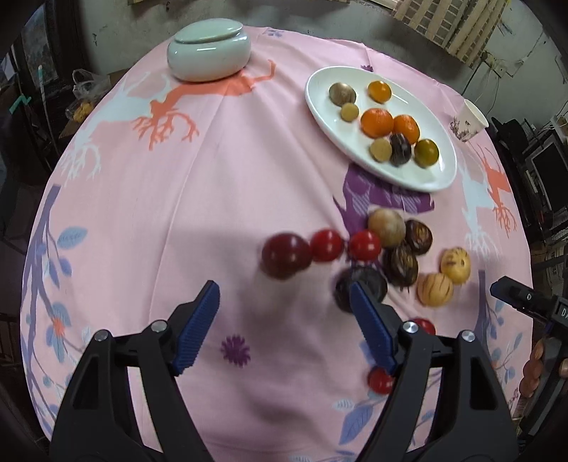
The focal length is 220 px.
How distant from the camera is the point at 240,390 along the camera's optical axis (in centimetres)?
14.4

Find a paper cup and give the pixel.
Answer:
(468,120)

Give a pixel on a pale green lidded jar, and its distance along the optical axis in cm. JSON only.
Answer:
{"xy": [208, 49], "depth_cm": 21.8}

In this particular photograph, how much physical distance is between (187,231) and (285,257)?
9.4 cm

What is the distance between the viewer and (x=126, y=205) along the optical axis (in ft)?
0.593

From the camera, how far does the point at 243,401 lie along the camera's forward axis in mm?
140

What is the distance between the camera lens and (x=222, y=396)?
13.9 centimetres

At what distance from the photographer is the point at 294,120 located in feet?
0.842

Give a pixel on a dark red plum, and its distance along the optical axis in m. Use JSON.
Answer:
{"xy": [285, 254], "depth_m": 0.163}

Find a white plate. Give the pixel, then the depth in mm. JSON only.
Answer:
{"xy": [419, 170], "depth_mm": 257}

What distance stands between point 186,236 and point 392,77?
1.634 feet

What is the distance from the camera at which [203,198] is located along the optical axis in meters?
0.200

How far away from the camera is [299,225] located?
0.207 metres

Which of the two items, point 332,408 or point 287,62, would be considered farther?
point 287,62

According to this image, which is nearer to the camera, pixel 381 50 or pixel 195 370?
pixel 195 370

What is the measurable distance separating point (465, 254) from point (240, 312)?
0.262 metres

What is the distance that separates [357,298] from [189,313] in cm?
8.4

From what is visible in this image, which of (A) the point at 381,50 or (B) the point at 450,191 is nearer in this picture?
(B) the point at 450,191

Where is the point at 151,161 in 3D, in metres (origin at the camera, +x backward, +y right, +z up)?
(-0.203, -0.148, 0.071)

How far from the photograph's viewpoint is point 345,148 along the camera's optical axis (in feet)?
0.703

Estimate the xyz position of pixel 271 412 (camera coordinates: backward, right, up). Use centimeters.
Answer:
(-13.9, -1.1, -16.3)

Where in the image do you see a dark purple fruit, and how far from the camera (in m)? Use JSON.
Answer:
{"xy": [400, 149], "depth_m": 0.225}
